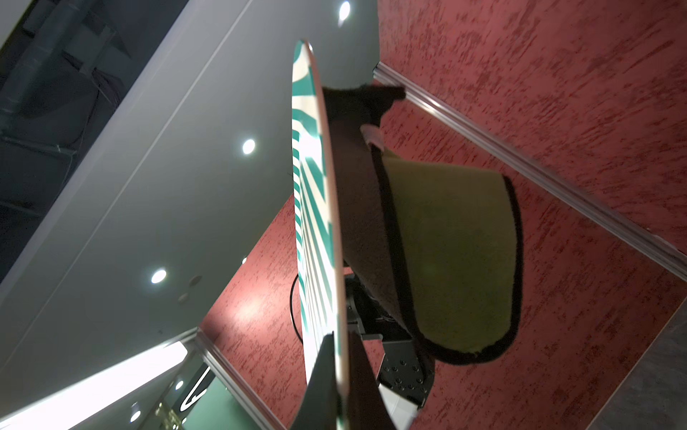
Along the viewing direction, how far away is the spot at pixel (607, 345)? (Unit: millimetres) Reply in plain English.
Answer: That's 613 millimeters.
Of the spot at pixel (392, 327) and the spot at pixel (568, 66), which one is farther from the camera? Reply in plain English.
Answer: The farther one is the spot at pixel (568, 66).
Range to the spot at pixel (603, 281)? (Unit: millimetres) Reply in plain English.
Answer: Its depth is about 629 millimeters.
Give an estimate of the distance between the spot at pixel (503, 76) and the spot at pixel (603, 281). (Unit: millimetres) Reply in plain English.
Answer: Around 570 millimeters.
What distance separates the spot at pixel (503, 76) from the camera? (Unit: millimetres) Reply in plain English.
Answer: 509 millimeters from the camera.
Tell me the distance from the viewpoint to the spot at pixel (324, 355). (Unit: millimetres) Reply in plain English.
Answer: It's roughly 80 millimeters from the lens.
